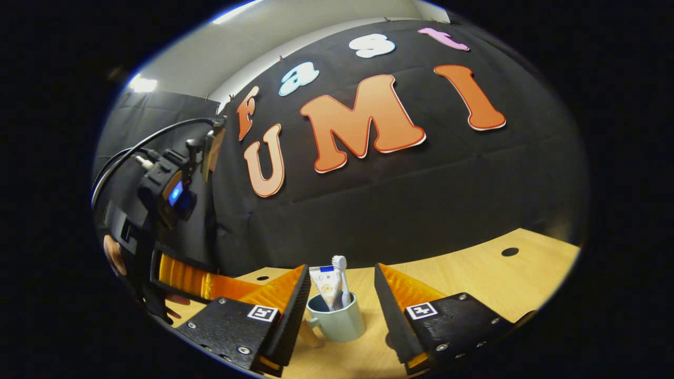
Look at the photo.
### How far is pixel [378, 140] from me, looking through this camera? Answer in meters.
0.452 m, roughly.

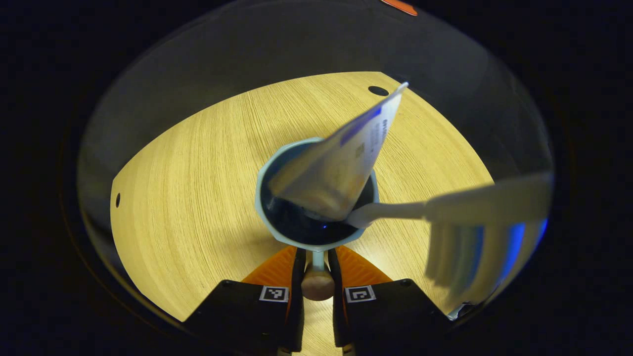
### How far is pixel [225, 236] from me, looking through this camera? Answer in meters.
0.201 m, roughly.

